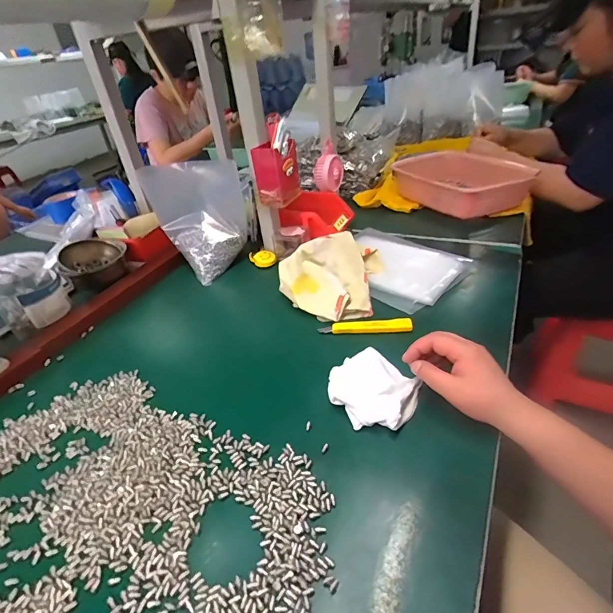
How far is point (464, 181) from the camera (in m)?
0.876
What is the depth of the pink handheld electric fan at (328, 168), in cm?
83.6
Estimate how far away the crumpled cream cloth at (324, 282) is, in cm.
63.2
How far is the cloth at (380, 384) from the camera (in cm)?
45.1
